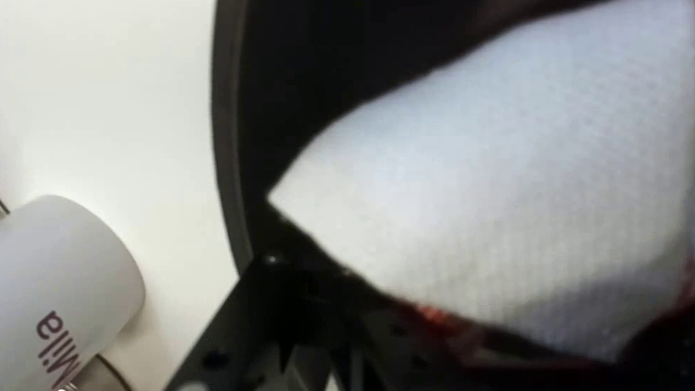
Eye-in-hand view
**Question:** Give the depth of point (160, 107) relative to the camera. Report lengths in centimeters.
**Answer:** Roughly 20.2 centimetres

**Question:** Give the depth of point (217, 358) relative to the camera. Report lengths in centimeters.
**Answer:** Roughly 10.1 centimetres

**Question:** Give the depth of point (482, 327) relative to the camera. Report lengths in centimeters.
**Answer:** Roughly 11.5 centimetres

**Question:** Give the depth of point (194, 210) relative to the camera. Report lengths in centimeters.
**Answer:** Roughly 22.7 centimetres

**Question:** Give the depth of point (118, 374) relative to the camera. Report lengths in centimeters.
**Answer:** Roughly 35.1 centimetres

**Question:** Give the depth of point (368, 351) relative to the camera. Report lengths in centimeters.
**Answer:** Roughly 10.5 centimetres

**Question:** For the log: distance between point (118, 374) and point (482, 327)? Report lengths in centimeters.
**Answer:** Roughly 31.4 centimetres

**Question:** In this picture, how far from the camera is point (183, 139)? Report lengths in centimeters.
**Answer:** Roughly 20.6 centimetres

